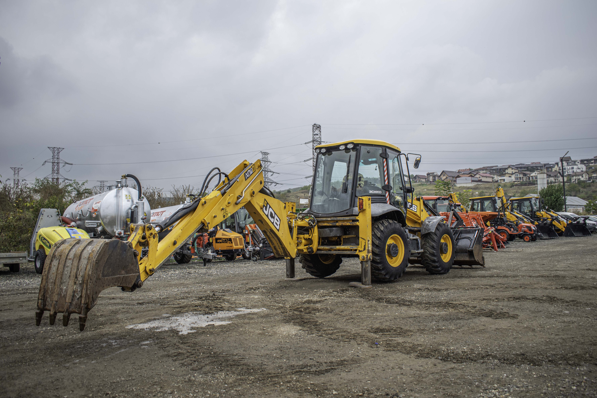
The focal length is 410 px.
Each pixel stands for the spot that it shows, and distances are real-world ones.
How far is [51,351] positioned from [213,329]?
60.9 inches

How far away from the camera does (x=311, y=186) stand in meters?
8.34

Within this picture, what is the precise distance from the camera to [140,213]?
12.5 m

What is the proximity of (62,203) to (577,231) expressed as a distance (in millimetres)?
28996

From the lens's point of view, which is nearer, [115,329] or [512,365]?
[512,365]

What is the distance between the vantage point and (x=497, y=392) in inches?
111

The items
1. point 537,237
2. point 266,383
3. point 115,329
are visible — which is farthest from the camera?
point 537,237

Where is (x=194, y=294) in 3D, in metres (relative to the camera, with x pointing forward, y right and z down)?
(7.02, -1.78, 1.63)

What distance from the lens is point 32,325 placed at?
4934 millimetres

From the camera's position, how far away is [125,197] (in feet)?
41.1

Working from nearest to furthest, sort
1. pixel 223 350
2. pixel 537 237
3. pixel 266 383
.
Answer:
pixel 266 383
pixel 223 350
pixel 537 237

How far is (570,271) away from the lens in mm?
9086

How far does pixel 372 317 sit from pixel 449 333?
104 centimetres

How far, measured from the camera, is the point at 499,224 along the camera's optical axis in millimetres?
23000

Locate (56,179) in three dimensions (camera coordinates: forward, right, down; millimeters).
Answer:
(23922, -14040, -1160)

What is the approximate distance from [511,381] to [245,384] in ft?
6.36

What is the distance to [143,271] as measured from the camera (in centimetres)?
467

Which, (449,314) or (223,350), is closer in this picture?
(223,350)

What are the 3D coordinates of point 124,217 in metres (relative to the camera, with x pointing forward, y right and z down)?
(12.38, -5.23, 0.55)

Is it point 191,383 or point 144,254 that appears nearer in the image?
point 191,383

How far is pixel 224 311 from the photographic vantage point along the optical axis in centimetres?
551

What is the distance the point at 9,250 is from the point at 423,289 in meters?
14.6

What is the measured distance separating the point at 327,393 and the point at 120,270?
7.87ft
